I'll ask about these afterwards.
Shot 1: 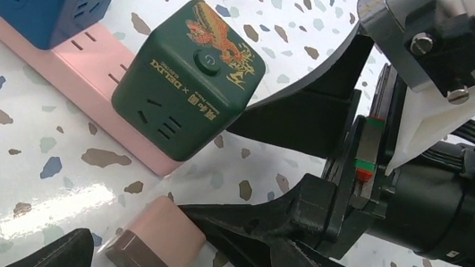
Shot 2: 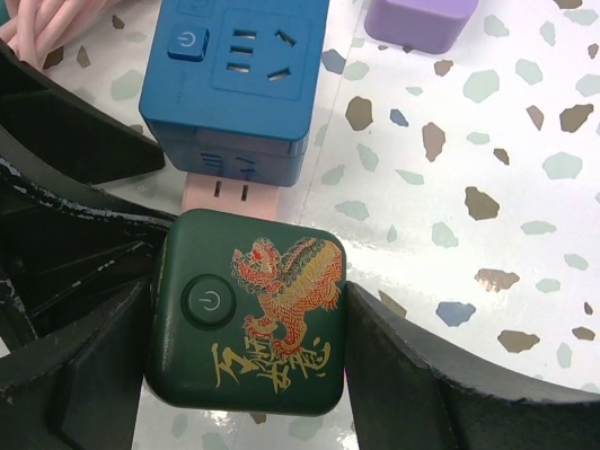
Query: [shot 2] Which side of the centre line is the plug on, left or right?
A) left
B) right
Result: B
